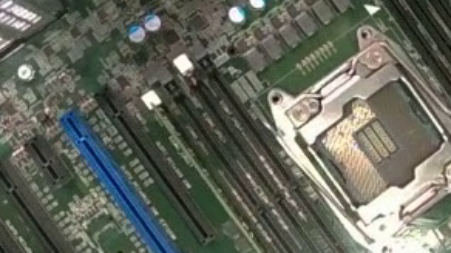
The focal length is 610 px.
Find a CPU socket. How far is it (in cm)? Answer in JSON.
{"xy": [373, 133], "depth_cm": 31.0}
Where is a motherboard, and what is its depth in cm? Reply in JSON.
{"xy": [305, 121], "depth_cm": 30.3}
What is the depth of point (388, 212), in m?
0.307
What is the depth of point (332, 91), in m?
0.304
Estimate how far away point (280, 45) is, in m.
0.309
